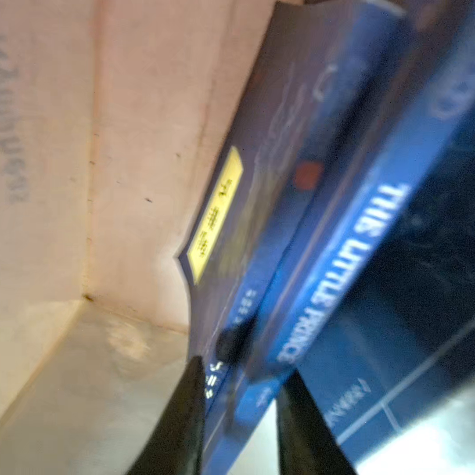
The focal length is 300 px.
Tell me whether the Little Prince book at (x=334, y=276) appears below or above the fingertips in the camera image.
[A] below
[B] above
[B] above
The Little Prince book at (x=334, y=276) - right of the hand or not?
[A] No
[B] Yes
[B] Yes
